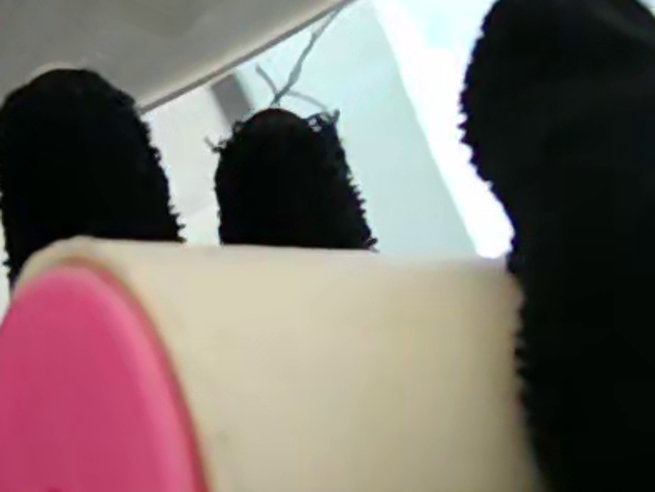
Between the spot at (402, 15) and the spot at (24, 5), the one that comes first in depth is the spot at (24, 5).
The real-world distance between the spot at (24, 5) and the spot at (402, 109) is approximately 22.6 cm.
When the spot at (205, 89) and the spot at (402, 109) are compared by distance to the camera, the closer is the spot at (205, 89).
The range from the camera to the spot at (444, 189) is 55.3 cm.
